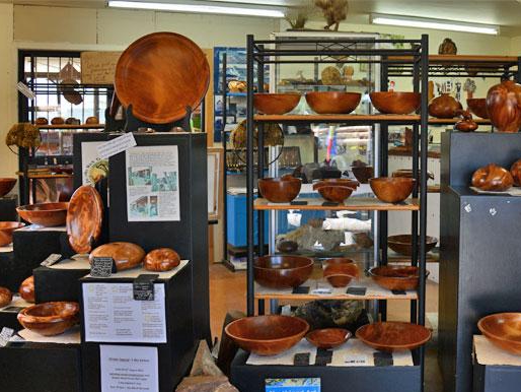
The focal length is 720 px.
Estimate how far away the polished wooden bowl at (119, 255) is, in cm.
275.8
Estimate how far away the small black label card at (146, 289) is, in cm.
260.4
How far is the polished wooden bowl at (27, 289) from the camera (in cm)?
303.7
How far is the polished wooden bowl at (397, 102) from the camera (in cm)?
324.0
